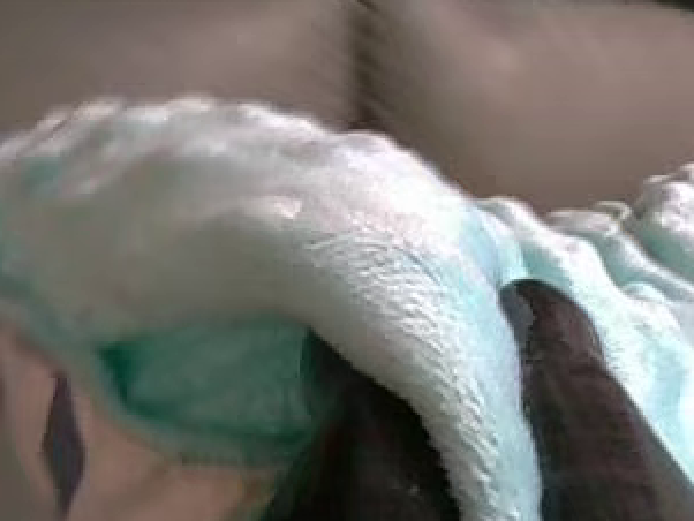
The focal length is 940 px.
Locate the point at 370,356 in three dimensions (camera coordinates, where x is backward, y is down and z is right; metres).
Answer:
(-0.070, 0.007, 0.002)

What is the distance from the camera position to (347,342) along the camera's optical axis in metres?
0.073

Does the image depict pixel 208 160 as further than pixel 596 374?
Yes

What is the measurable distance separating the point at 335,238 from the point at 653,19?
0.890 metres

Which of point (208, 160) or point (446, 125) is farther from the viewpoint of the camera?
point (446, 125)

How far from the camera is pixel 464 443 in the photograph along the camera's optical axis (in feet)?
0.211

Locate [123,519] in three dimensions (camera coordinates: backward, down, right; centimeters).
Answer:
(-12.1, 3.3, -2.8)

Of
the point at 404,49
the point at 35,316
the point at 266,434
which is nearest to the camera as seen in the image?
the point at 266,434

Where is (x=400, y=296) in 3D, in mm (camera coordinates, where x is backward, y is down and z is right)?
(-72, 3, 4)

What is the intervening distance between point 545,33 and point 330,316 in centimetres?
80.9

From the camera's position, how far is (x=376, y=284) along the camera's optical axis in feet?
0.241

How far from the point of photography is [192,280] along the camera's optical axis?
0.335ft

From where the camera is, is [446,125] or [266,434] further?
[446,125]

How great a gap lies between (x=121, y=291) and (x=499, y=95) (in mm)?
735

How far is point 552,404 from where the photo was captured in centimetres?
7.0

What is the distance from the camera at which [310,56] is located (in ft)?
2.535

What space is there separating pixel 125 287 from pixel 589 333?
0.058 metres

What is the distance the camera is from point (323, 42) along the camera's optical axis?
77.8 centimetres

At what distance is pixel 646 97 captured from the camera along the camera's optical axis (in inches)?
34.58

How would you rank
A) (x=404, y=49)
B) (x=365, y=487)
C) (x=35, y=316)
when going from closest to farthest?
1. (x=365, y=487)
2. (x=35, y=316)
3. (x=404, y=49)

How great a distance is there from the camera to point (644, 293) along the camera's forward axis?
0.136 metres

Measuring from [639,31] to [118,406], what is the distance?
0.853 meters
